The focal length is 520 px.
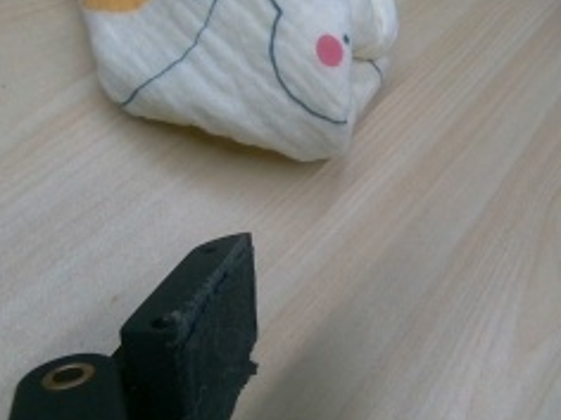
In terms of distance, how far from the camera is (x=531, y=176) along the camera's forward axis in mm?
192

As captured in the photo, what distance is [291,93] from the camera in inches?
5.77

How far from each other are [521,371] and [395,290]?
0.158 ft

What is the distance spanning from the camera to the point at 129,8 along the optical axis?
0.159 metres

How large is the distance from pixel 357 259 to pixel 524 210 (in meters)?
0.073

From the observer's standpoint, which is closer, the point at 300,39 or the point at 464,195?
the point at 300,39

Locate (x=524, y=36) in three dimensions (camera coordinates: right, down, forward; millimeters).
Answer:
(116, -84, 235)

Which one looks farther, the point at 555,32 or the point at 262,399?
the point at 555,32

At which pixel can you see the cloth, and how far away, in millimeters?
[246,43], 146 millimeters

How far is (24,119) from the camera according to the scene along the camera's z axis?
0.163m

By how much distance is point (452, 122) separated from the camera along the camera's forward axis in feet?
0.650

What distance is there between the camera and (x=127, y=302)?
142mm

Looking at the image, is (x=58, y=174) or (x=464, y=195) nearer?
(x=58, y=174)

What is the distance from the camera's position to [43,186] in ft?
0.506

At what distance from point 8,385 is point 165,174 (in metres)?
0.068

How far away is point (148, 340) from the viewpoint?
7.0 centimetres

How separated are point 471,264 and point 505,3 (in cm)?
15.2

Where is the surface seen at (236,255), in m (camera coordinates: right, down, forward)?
(-0.007, 0.008, 0.093)
